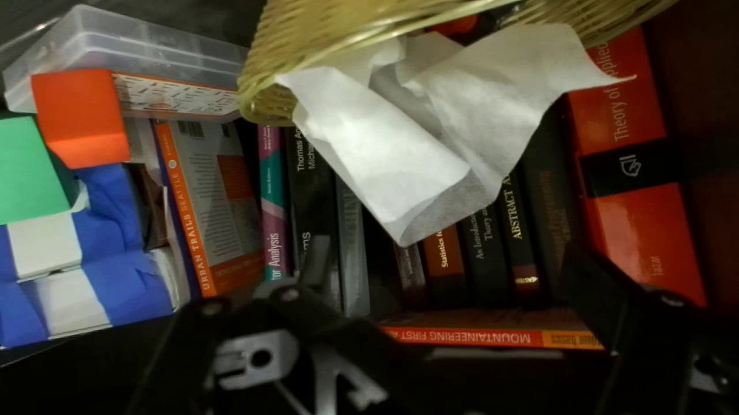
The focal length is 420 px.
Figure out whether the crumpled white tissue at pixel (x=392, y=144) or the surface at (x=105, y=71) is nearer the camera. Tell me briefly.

Looks like the crumpled white tissue at pixel (x=392, y=144).

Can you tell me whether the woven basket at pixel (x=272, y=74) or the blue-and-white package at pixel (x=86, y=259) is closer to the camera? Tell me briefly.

The woven basket is closer to the camera.

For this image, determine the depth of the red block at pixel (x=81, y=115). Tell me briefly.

About 218 millimeters from the camera.

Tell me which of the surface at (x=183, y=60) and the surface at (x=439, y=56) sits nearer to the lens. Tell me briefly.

Pretty sure it's the surface at (x=439, y=56).

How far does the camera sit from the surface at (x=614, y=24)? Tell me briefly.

Roughly 236 millimeters from the viewpoint.

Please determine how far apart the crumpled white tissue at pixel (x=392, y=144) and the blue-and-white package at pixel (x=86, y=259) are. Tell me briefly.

~302 millimeters

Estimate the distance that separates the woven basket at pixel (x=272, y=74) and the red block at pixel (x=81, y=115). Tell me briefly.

Best guess: 111 millimeters.

